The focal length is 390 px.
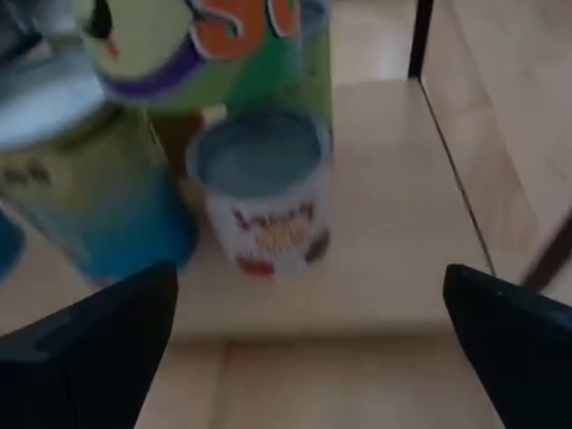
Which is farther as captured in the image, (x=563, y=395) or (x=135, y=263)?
(x=135, y=263)

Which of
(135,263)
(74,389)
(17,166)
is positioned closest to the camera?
(74,389)

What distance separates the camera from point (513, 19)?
436mm

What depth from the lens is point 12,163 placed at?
13.2cm

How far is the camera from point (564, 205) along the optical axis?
0.852 feet

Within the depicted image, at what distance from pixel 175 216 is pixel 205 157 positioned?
34mm

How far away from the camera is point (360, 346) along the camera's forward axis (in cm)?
21.2

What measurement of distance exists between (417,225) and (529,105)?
21.5cm

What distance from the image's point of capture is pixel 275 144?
0.18 metres

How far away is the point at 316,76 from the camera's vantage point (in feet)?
0.64

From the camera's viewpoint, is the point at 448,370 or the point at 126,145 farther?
the point at 448,370

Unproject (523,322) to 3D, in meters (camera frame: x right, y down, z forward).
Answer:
(0.048, 0.022, 0.078)

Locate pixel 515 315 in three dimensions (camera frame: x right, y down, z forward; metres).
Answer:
(0.048, 0.021, 0.080)

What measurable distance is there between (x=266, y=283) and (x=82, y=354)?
13.6 cm

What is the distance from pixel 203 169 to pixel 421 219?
118mm

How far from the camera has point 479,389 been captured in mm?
191

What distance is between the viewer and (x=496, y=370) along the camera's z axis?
86mm
